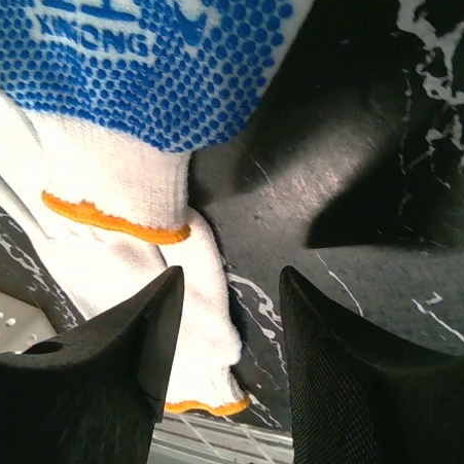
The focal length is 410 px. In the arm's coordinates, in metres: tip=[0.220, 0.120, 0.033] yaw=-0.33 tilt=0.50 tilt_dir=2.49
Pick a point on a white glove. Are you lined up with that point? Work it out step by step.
White glove: at (99, 265)
Spot straight below the gripper: (256, 239)
Error right in the image ≈ -0.086 m
Error up in the image ≈ -0.048 m
Image right, in the arm's axes = (cos(yaw), sin(yaw)) = (cos(-0.33), sin(-0.33)) = (0.946, -0.324)
Image up, in the arm's axes = (-sin(yaw), cos(yaw)) = (0.324, 0.946)
Move = error right × image right + error up × image up = -0.086 × (0.946, -0.324) + (-0.048) × (0.324, 0.946) = (-0.097, -0.018) m
Target = tip + move = (0.220, 0.120) + (-0.097, -0.018) = (0.123, 0.102) m
Length of the move = √((-0.097)² + (-0.018)²) = 0.099 m
Lined up (within 0.02 m)? 0.099 ≥ 0.02, so no
